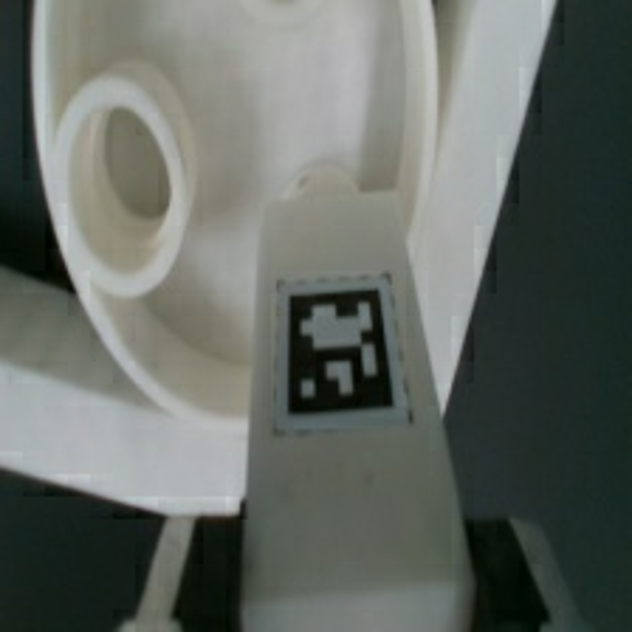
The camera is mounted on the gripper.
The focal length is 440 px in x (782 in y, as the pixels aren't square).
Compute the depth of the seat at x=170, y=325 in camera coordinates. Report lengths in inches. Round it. 6
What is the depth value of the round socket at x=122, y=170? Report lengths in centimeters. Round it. 14
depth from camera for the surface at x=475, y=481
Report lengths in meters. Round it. 0.19
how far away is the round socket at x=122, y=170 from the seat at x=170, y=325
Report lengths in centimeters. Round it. 3
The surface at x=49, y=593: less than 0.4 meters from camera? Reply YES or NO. YES
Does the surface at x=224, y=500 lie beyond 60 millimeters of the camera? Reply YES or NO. YES
